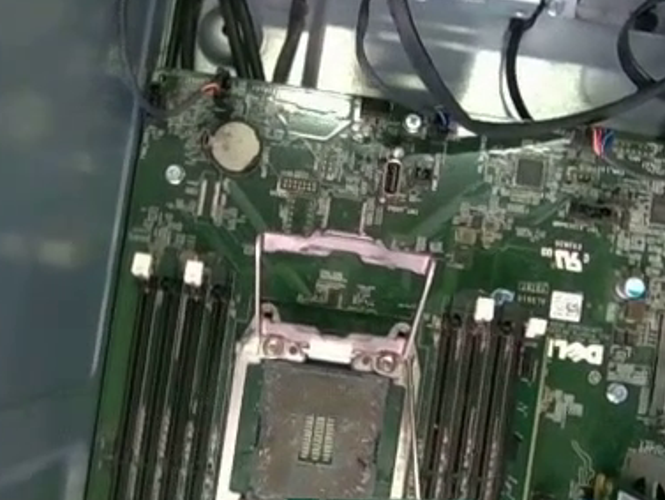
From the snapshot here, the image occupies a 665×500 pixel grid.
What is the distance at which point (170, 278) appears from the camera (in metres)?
0.276

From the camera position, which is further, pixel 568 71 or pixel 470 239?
pixel 568 71

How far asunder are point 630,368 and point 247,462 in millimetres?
164

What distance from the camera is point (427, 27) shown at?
319mm

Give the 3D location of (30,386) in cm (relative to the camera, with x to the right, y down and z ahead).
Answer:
(-9.7, 4.4, 22.1)

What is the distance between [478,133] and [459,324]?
0.076m

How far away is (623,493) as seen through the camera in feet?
0.822

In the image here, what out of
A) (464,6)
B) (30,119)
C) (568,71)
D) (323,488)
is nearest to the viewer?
(30,119)

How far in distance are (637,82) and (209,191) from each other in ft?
0.593

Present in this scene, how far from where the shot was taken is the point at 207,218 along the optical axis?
293 millimetres

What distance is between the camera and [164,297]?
0.933 ft

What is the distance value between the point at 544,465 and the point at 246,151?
0.588ft

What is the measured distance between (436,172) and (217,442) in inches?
5.68

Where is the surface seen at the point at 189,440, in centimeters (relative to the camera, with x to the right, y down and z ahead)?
(-5.8, 7.8, 28.1)

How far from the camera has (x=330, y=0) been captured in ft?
1.046

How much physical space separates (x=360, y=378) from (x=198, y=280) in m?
0.076

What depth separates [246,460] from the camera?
0.281 meters

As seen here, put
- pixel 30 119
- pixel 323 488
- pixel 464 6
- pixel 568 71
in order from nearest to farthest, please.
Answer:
pixel 30 119 → pixel 464 6 → pixel 323 488 → pixel 568 71

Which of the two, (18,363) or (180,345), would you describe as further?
(180,345)

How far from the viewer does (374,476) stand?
27.9 centimetres

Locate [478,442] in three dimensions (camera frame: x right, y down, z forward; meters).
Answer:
(0.060, 0.079, 0.280)

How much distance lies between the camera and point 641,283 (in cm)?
28.3

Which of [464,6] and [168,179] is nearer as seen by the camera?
[464,6]
